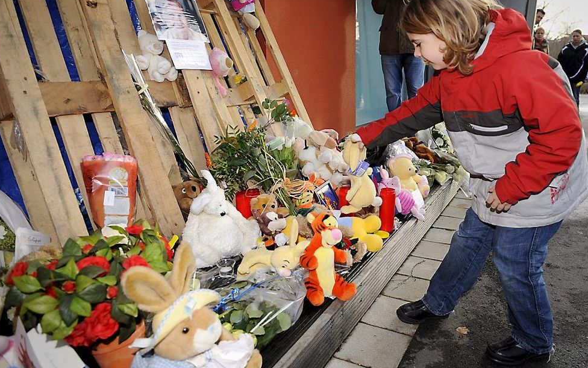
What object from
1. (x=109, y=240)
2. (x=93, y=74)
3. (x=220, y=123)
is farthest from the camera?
(x=220, y=123)

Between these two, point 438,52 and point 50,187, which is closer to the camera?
point 438,52

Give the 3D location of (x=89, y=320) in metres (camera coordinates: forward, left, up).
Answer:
(1.06, 0.53, -0.35)

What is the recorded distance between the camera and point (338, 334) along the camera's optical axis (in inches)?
72.5

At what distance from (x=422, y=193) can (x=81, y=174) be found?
7.87ft

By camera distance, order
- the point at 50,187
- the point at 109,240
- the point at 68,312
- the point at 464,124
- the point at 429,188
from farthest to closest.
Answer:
the point at 429,188, the point at 50,187, the point at 464,124, the point at 109,240, the point at 68,312

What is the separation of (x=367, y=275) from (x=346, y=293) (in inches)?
13.5

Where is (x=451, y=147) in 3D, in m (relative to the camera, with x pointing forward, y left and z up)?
(4.39, -1.71, 0.40)

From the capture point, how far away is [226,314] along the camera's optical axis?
60.5 inches

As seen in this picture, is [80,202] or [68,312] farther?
[80,202]

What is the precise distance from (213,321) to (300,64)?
3.06 metres

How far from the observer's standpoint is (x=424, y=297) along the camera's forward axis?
2069 millimetres

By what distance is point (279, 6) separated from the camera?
3.40 meters

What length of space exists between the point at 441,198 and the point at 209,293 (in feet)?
9.32

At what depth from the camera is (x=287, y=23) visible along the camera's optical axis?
353cm

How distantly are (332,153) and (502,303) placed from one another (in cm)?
126

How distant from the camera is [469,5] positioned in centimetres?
146

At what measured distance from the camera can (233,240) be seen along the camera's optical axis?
6.44 feet

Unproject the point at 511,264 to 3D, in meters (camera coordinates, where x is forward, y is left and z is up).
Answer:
(1.63, -0.88, -0.32)

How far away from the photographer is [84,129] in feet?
6.86

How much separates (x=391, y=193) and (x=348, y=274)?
681mm

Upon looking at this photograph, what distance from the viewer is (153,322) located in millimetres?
1097

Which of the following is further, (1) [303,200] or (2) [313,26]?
(2) [313,26]
